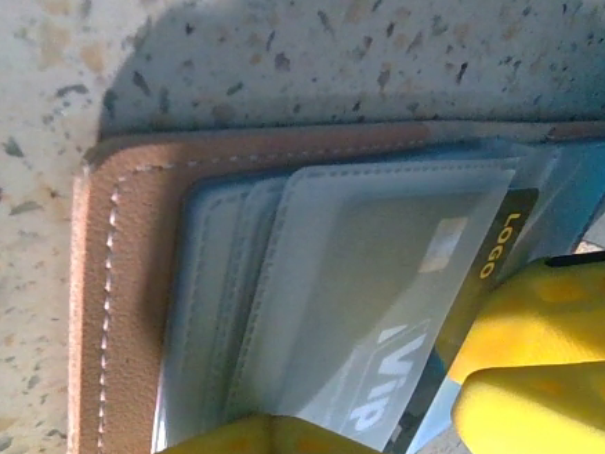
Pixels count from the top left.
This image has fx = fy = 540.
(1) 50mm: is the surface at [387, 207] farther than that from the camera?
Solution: Yes
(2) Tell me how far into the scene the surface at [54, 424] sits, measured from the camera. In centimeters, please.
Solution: 7.2cm
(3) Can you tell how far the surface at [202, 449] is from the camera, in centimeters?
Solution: 7.4cm
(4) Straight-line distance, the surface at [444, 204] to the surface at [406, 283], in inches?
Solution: 0.6in
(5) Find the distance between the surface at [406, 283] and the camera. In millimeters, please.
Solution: 104mm
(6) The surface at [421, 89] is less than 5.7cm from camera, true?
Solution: No
